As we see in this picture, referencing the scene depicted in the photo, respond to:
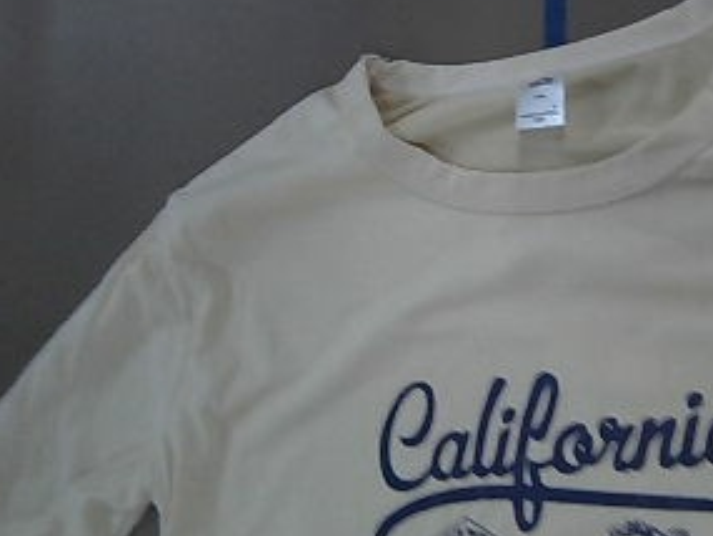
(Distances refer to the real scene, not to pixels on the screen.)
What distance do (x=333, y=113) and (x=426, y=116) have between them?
50mm

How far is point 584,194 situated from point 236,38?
0.206 meters

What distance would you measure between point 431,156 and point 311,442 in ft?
0.464

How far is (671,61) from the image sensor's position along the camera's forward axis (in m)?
0.459

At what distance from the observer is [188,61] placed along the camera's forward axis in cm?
59.9

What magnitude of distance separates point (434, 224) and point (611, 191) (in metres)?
0.084

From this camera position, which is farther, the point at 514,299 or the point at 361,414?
the point at 361,414

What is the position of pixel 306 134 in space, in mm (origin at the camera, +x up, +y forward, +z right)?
(64, 552, -24)

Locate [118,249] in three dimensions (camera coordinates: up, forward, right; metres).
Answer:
(0.010, 0.618, -0.123)

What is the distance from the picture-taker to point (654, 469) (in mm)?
452

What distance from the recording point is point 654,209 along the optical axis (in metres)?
0.459

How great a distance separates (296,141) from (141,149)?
101mm

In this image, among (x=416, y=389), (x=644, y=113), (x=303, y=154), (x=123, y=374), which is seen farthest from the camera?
(x=123, y=374)

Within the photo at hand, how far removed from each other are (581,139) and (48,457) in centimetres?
33.1

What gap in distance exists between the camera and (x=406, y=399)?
51.2 cm

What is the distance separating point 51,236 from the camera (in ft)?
2.113

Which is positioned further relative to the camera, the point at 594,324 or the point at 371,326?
the point at 371,326

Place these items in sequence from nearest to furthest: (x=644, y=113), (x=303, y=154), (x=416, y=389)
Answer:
(x=644, y=113)
(x=416, y=389)
(x=303, y=154)

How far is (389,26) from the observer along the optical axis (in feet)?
1.755

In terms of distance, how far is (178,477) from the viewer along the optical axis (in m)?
0.575

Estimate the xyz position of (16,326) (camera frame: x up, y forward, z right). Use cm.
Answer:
(-3.1, 65.3, -18.3)

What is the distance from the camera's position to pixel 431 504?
50.3 cm
